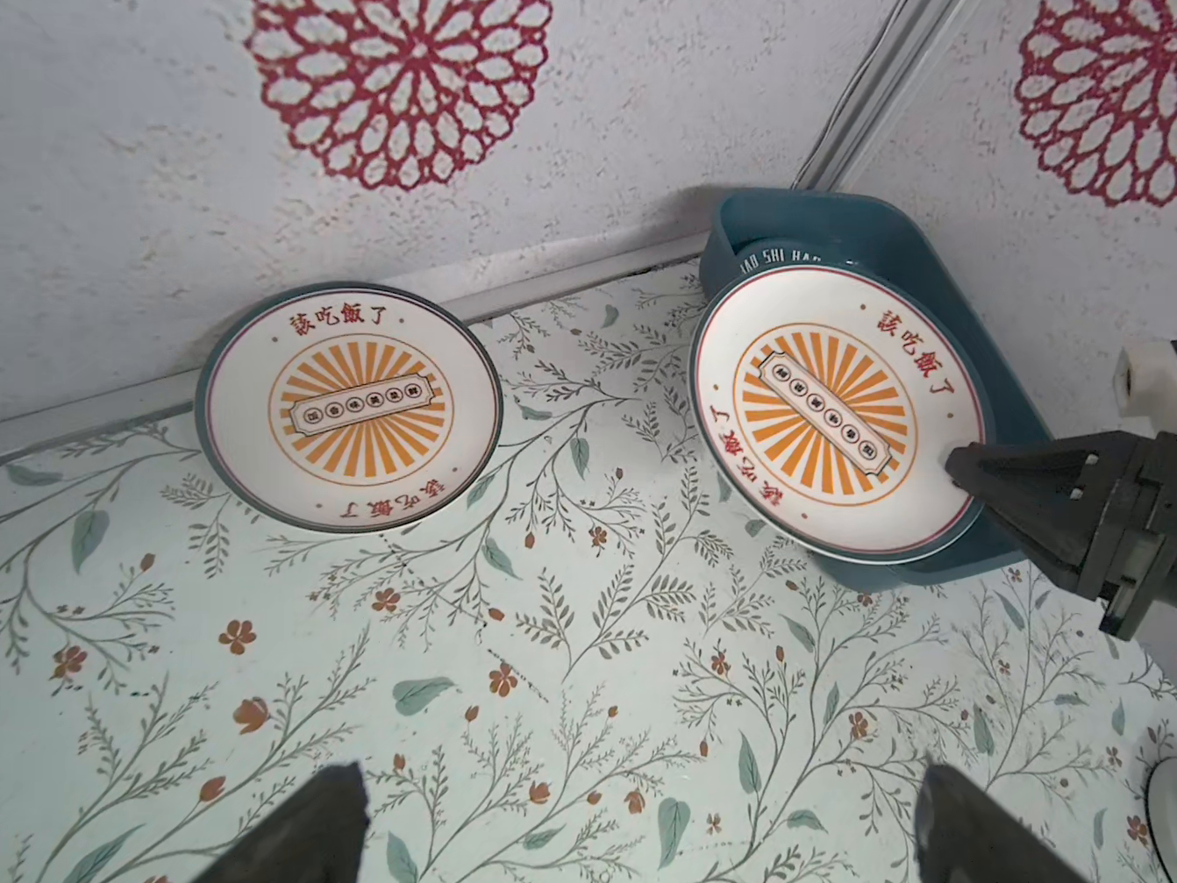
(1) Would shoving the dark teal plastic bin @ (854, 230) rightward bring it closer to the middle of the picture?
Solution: no
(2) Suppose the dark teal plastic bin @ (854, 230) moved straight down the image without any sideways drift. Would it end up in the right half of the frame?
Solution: yes
